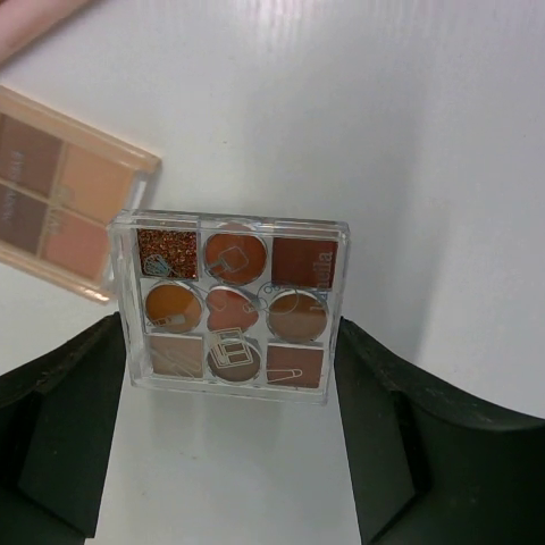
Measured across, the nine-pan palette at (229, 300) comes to 0.07 m.
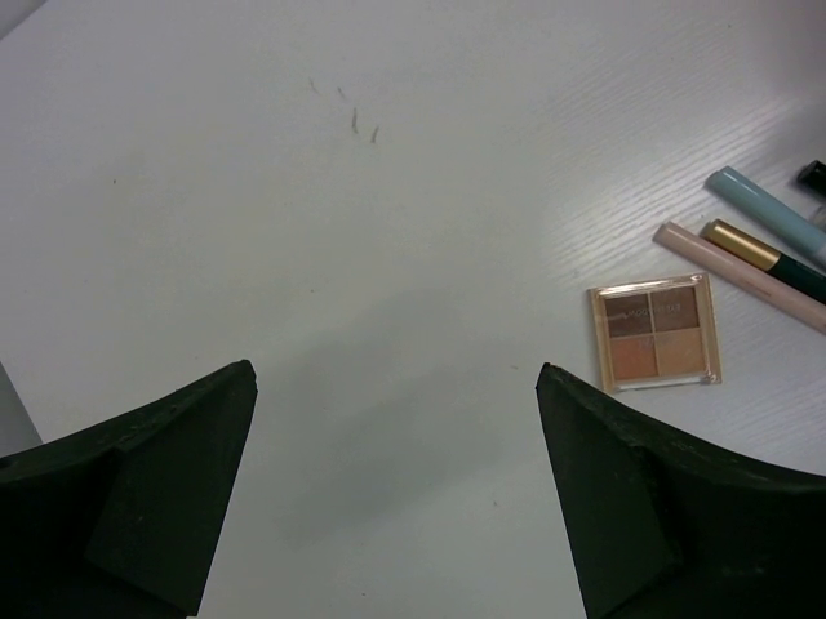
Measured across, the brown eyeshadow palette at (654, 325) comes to 0.07 m.
